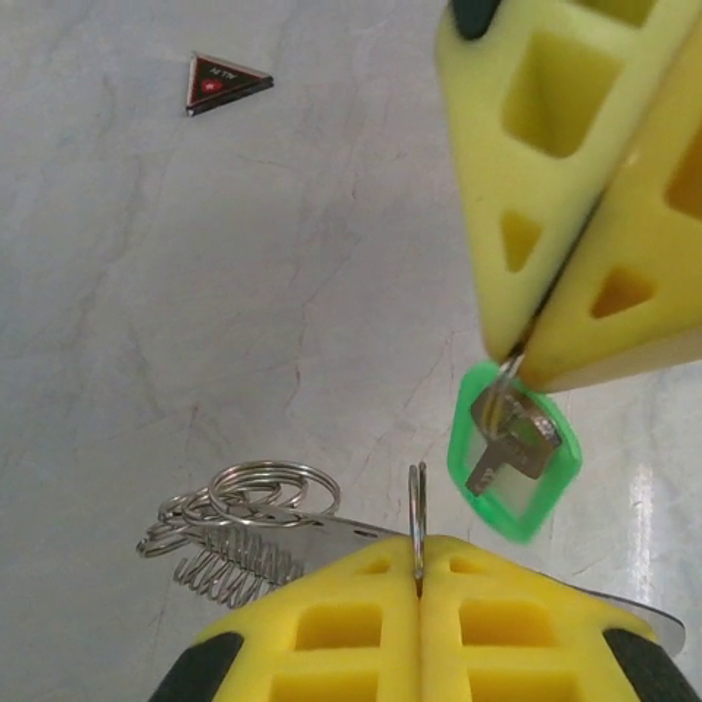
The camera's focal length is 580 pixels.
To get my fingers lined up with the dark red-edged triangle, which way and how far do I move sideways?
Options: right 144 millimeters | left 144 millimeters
left 144 millimeters
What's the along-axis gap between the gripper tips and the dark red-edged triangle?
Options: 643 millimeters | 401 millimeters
401 millimeters
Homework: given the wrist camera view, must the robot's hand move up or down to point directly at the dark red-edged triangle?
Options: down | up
up
